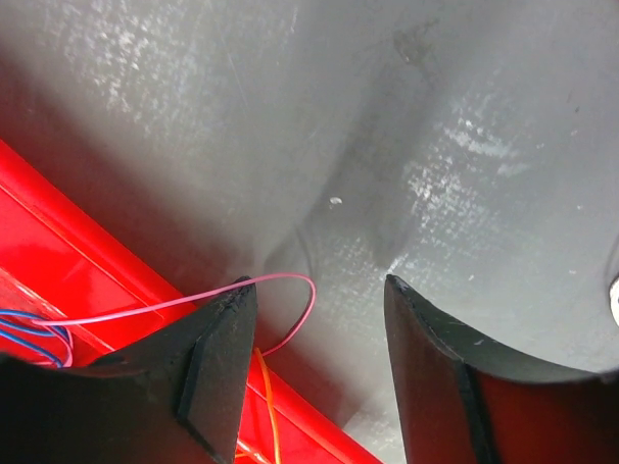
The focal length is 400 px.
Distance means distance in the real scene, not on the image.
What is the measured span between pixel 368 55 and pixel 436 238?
0.230 feet

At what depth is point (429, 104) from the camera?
12.7cm

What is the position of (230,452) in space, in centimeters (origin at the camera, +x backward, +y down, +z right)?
(-10.7, 5.9, -2.1)

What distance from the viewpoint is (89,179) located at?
0.478 ft

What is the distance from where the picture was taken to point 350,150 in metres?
0.14

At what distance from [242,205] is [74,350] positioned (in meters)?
0.09

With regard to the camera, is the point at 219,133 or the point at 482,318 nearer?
the point at 219,133

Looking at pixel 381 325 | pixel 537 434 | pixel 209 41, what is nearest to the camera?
pixel 537 434

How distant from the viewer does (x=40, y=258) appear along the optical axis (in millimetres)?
110

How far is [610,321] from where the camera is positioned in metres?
0.16

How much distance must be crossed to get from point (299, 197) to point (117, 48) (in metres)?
0.07

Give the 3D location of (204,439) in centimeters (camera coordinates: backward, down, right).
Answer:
(-8.3, 4.4, -2.2)

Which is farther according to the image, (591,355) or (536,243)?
(591,355)

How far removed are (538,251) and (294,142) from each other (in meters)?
0.10

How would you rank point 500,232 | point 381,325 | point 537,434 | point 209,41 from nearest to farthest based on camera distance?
point 537,434
point 209,41
point 500,232
point 381,325

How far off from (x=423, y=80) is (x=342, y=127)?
0.03 meters

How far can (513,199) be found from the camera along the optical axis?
140 mm

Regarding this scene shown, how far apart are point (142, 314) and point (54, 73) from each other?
0.08 m

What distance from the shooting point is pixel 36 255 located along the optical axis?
110 mm

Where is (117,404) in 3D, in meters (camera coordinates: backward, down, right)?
(-0.051, 0.022, -0.025)

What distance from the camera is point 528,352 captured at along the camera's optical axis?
0.574 ft

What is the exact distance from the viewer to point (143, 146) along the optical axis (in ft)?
0.46

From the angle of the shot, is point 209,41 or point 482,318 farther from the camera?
point 482,318
